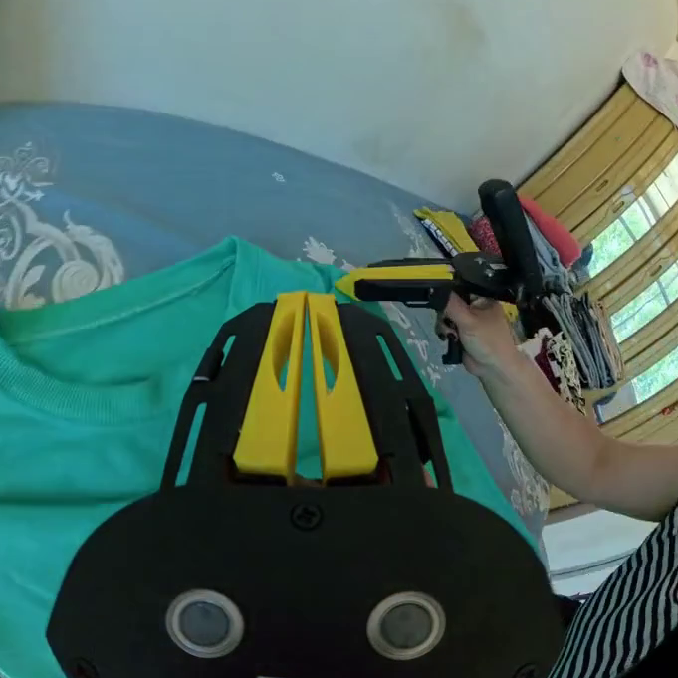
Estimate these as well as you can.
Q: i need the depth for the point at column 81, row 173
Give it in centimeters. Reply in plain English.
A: It's 19.9 cm away.
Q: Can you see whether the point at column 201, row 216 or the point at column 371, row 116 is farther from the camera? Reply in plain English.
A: That's the point at column 371, row 116.
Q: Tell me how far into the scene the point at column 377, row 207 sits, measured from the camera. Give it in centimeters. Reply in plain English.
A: About 65.9 cm from the camera.
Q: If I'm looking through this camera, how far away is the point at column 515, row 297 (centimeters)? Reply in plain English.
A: About 23.2 cm.
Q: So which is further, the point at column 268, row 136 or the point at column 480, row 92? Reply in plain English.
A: It's the point at column 480, row 92.
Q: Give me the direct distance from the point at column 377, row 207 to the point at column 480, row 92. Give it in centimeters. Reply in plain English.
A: The distance is about 55.5 cm.
